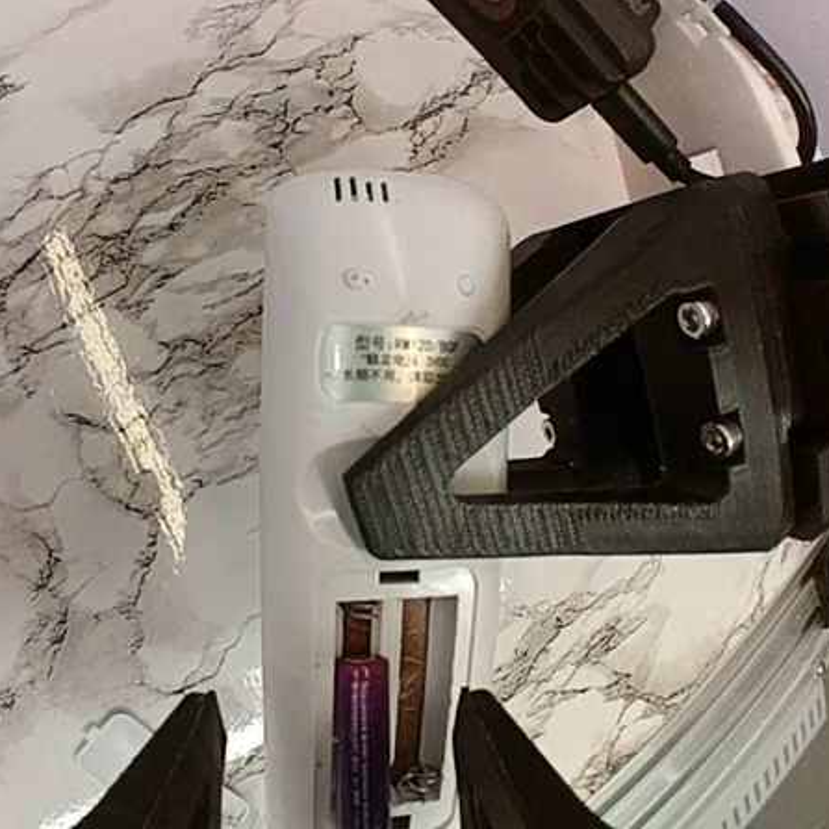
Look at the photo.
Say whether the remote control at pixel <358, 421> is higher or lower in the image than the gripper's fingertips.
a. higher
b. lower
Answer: a.
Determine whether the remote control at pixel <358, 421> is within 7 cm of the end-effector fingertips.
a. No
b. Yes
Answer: b.
